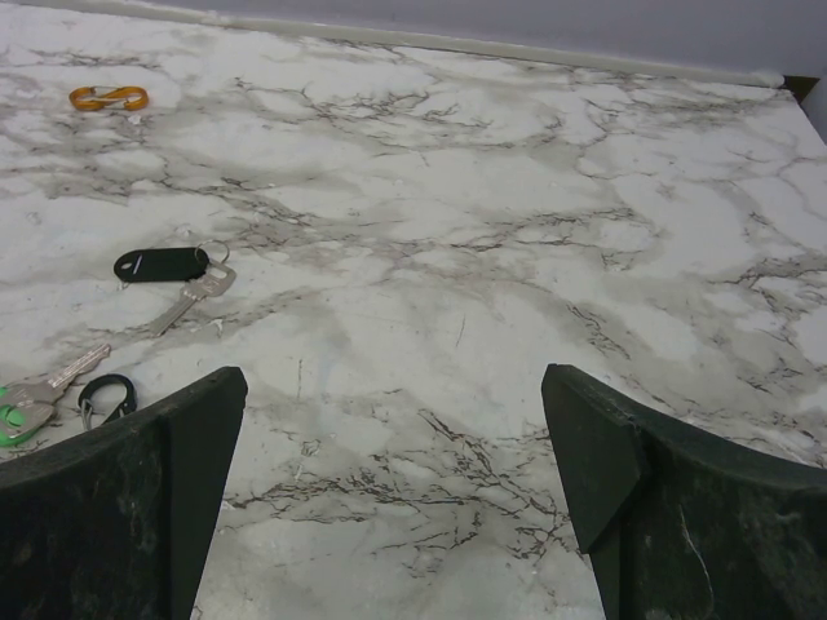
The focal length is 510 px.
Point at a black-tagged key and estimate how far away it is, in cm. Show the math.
Location: (162, 264)
Opposite edges: (114, 266), (208, 263)
Apparent size = √((208 − 114)² + (266 − 263)²) = 94 px
Real size ≈ 4.9 cm
Distance from the camera = focal length × real size / apparent size = 510 × 4.9 / 94 = 26.6 cm
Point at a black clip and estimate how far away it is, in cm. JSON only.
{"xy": [96, 384], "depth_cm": 22.6}
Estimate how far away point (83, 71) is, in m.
0.380
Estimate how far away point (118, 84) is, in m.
0.373
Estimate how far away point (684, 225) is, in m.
0.324
